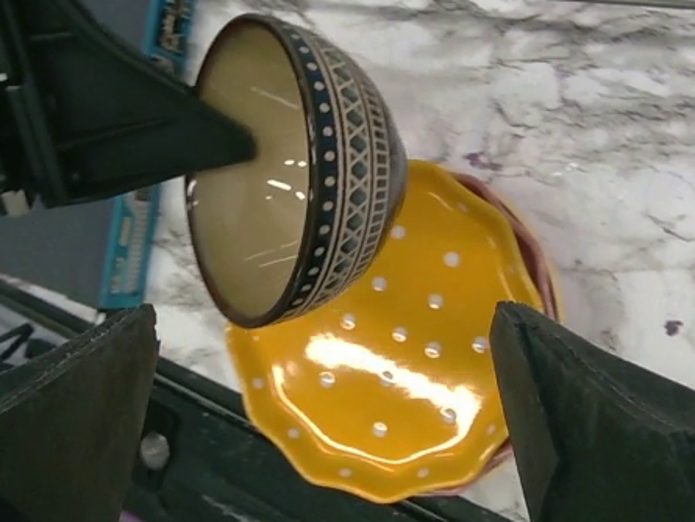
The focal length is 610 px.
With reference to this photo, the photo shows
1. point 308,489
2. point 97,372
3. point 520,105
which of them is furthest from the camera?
point 308,489

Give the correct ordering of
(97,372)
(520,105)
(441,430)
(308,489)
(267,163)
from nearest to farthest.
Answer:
(97,372) → (267,163) → (441,430) → (520,105) → (308,489)

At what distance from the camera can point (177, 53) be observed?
19.65 inches

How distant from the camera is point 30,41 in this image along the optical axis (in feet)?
0.69

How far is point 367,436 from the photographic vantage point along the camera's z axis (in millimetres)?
366

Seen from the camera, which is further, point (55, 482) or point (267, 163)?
point (267, 163)

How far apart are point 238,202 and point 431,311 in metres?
0.14

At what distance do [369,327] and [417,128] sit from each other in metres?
0.14

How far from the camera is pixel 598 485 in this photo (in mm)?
93

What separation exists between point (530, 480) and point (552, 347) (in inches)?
1.33

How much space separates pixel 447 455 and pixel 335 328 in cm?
9.8

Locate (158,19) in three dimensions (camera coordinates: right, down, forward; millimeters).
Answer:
(-150, -191, 477)

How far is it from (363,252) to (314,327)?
18.8cm

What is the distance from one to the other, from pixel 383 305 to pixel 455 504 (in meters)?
0.14

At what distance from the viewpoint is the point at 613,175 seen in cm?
35.1

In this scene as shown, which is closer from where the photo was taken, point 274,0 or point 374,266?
point 374,266

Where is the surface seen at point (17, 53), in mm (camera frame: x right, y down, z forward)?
(-113, -71, 206)

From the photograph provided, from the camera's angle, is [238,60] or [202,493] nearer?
[238,60]

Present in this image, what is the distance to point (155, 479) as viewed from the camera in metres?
0.51

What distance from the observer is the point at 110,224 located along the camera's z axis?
1.602 ft

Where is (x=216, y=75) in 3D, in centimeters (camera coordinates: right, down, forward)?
(-5.3, -7.5, 24.5)

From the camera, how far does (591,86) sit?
1.171ft

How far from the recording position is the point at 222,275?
25.1 cm
